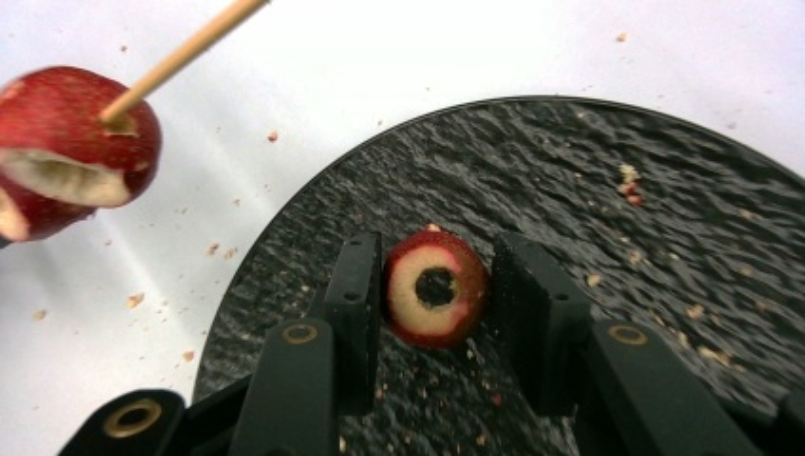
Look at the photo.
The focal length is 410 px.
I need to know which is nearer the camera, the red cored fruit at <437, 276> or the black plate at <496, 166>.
The red cored fruit is nearer.
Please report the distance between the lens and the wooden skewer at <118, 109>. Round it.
Around 8 cm.
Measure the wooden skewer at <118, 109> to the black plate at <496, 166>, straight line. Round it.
Somewhere around 10 cm.
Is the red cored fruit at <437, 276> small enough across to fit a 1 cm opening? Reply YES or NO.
NO
